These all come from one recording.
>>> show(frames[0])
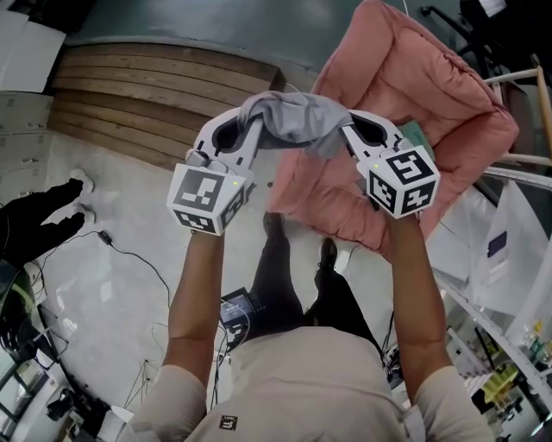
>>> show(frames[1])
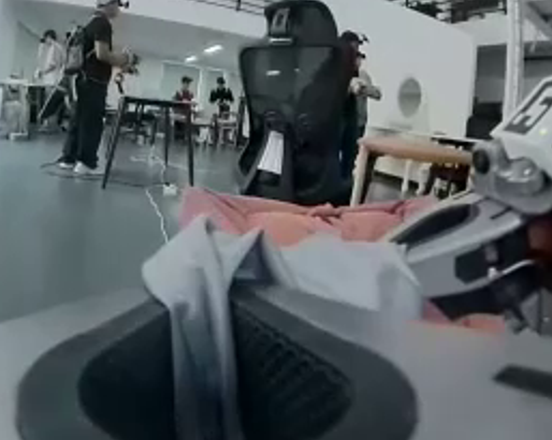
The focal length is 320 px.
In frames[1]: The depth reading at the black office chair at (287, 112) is 4.1 ft.
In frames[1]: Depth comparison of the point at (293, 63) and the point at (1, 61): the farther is the point at (1, 61).
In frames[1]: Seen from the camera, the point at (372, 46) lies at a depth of 14.5 ft.
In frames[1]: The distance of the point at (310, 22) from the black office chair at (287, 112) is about 1.2 ft.
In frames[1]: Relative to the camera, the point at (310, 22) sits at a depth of 3.5 ft.
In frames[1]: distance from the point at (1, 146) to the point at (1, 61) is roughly 10.3 ft
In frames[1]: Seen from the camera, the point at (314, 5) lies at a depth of 3.4 ft.
